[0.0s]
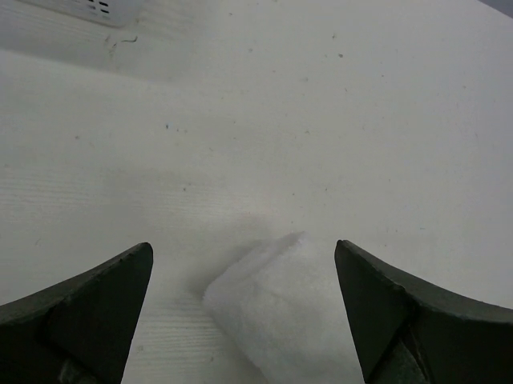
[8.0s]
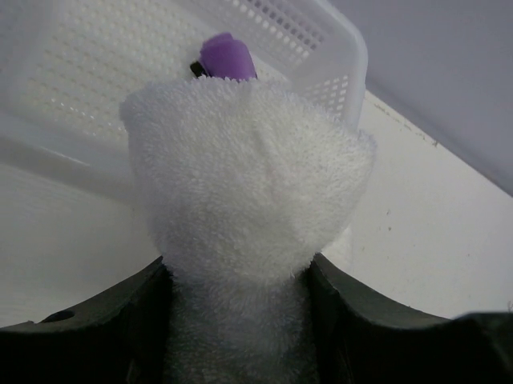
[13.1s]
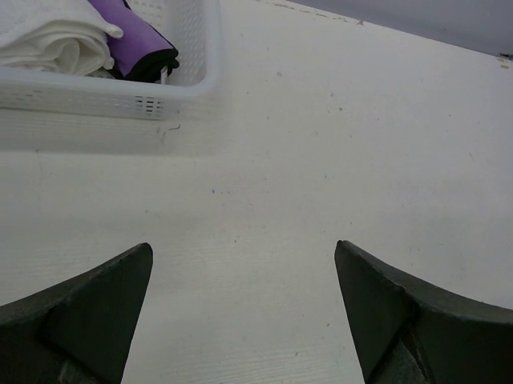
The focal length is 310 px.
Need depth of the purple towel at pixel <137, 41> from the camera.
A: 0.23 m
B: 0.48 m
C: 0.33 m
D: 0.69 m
C
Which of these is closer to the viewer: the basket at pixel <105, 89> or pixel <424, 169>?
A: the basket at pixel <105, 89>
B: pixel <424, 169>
A
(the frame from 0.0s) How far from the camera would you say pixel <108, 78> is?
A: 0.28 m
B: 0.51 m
A
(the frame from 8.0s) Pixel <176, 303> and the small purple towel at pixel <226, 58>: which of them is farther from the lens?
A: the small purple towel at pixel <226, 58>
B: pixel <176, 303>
A
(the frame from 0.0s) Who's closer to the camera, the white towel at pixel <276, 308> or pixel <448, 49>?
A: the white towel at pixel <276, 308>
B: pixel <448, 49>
A
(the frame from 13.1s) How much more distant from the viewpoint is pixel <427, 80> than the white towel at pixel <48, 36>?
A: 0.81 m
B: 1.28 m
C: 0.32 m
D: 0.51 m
C
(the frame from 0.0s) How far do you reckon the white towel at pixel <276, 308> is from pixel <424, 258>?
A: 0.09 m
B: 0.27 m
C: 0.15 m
B
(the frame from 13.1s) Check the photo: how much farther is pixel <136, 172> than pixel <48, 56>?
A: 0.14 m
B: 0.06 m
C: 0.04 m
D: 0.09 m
B
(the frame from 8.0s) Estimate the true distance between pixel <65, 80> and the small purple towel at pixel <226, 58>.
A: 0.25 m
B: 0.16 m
B
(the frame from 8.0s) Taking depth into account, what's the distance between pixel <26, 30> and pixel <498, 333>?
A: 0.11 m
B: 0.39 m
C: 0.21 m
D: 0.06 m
B
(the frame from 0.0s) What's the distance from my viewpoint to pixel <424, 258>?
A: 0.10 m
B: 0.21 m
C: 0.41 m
C
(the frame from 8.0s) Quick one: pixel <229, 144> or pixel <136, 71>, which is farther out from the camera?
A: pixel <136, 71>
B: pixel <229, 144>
A
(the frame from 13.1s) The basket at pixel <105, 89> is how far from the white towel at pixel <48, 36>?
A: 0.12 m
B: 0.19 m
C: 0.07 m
C
